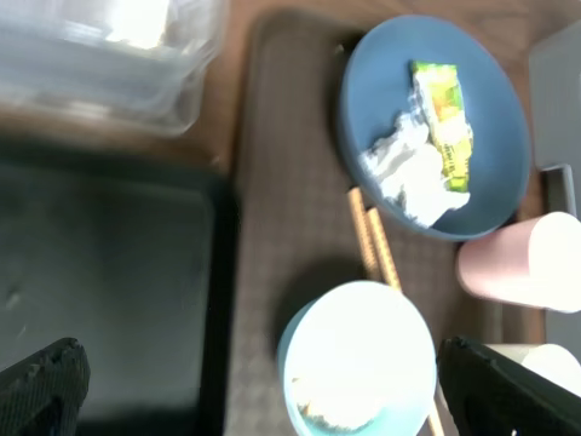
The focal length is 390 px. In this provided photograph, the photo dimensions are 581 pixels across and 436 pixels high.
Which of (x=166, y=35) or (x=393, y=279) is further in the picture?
(x=393, y=279)

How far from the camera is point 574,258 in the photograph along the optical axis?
1.113 feet

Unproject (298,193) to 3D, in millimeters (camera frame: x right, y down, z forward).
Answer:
(6, -21, 332)

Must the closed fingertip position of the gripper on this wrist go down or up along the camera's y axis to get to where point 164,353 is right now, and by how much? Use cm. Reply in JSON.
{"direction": "down", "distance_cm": 5.9}

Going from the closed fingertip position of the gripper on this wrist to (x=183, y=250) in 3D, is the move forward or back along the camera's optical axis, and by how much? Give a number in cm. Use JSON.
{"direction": "forward", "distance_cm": 18.8}

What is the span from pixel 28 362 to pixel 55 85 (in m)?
0.252

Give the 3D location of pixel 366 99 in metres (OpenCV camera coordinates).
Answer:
(0.070, -0.110, 0.372)

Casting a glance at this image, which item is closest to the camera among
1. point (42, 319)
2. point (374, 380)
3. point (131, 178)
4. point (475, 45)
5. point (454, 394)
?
point (454, 394)

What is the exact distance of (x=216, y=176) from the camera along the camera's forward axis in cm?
26.7

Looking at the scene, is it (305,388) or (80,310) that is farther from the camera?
(305,388)

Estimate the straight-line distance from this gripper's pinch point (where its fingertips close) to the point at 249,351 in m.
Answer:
0.208

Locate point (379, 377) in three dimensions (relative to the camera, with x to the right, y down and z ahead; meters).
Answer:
(0.070, 0.126, 0.317)

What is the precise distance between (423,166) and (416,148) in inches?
0.66

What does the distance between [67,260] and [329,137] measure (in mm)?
235

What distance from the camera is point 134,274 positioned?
0.266 metres

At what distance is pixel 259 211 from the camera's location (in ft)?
1.032

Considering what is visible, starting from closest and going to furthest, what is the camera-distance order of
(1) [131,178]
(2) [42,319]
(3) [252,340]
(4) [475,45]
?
1. (2) [42,319]
2. (1) [131,178]
3. (3) [252,340]
4. (4) [475,45]

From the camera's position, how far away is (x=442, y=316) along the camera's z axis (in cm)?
37.2

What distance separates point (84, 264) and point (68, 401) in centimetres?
19.1

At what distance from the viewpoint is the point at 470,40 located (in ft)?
1.261

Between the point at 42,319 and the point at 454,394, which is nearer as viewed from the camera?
the point at 454,394

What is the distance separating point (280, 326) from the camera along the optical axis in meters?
0.304

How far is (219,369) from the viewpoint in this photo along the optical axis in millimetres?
262

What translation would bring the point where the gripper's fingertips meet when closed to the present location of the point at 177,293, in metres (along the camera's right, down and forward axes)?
(-0.073, 0.020, 0.181)

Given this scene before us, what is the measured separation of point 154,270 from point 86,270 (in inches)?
1.75

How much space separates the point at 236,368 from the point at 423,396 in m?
0.138

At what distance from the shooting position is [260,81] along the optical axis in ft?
1.106
